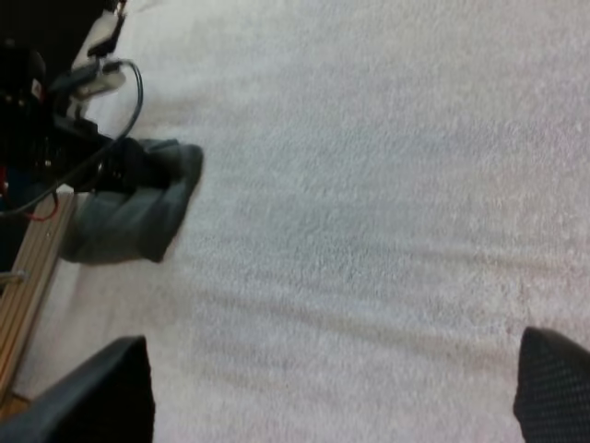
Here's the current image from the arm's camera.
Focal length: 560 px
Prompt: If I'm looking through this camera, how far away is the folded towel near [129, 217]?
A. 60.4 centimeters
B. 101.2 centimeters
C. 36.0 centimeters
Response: A.

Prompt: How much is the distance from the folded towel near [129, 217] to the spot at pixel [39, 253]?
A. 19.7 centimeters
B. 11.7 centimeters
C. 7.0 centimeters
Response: A.

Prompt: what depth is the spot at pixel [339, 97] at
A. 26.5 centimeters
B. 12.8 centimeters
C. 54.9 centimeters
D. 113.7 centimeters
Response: C.

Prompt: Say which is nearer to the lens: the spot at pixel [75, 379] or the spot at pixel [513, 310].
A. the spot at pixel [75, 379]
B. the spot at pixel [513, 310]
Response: A.

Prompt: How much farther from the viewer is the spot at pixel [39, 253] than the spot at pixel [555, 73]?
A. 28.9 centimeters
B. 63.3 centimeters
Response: A.

